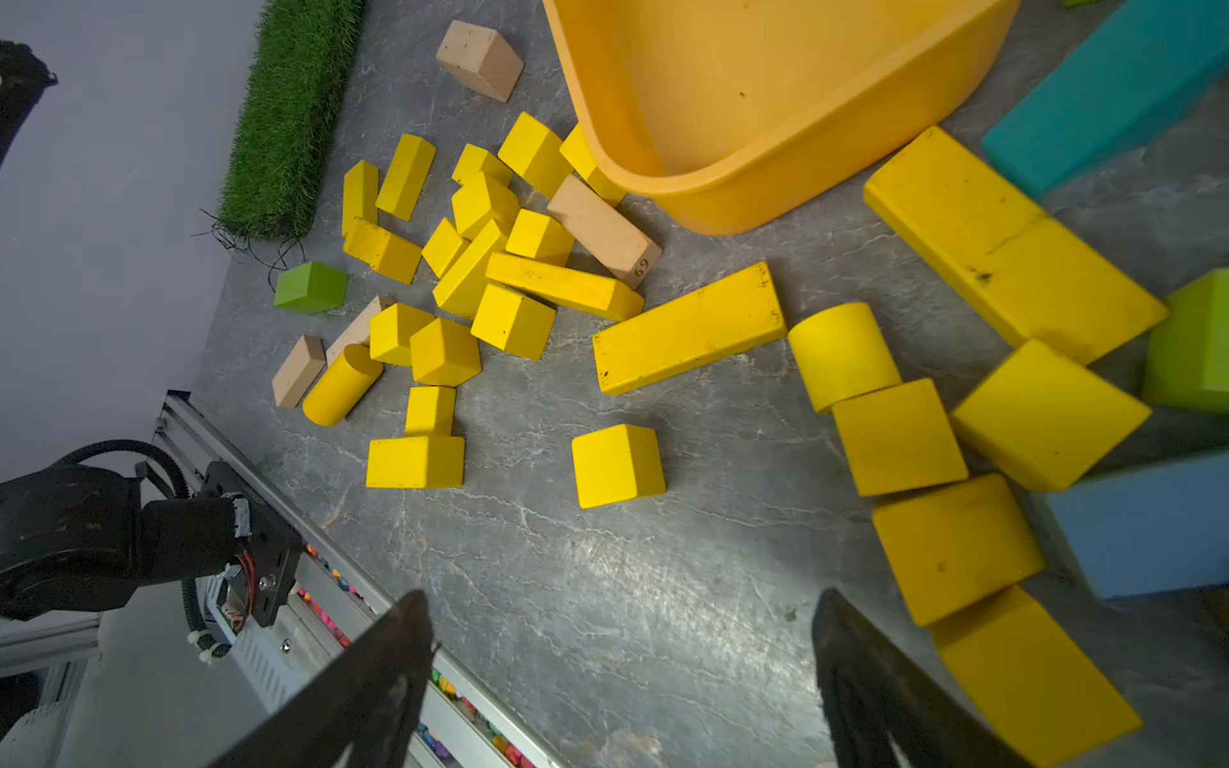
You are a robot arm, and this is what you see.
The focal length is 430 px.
I'd like to know the width of the yellow rounded block at column 531, row 155. Roughly is fine. Answer in a sentence.
The breadth of the yellow rounded block at column 531, row 155 is about 1 in.
Tell me the distance between the camera and the yellow cylinder at column 838, row 345. Roughly is fine. Answer in a sentence.
Relative to the camera, the yellow cylinder at column 838, row 345 sits at a depth of 6 in.
Give me the longest visible dimension of the long yellow bar at column 727, row 318. Roughly is fine. Answer in a sentence.
The longest visible dimension of the long yellow bar at column 727, row 318 is 3 in.
Would you say the long yellow bar at column 727, row 318 is wider than 0.52 in?
yes
